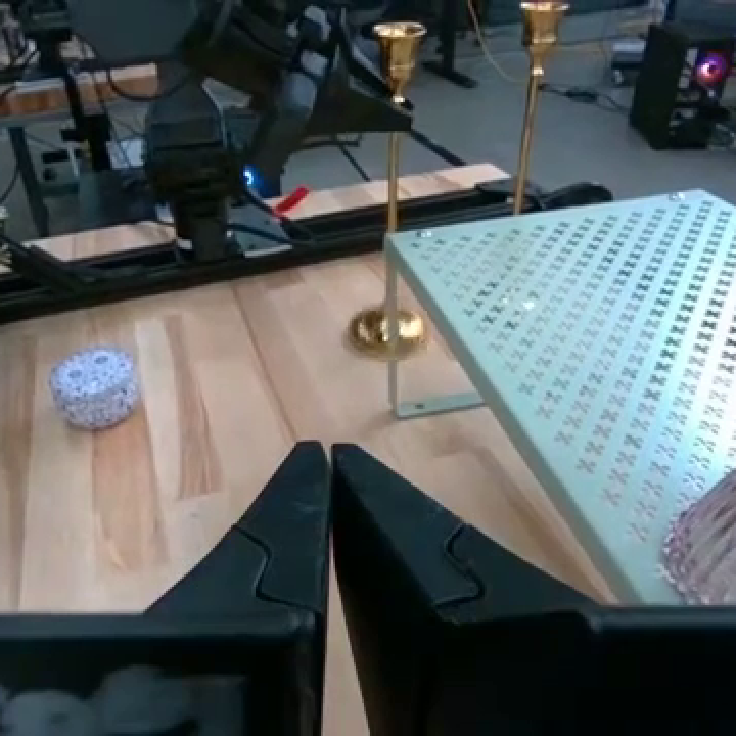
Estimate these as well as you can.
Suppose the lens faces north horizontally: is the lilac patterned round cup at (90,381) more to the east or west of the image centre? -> west
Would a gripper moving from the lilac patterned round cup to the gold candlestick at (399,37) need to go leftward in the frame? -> no
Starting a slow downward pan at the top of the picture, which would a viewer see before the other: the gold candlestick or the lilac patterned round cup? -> the gold candlestick
